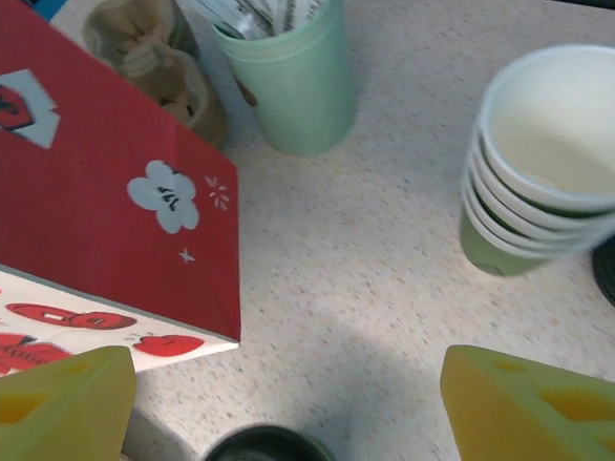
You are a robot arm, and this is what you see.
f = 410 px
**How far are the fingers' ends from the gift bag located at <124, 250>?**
Approximately 87 millimetres.

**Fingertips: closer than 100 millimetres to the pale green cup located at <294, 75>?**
No.

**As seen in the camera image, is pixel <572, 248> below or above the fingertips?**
Above.

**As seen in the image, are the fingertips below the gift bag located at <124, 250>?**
Yes.

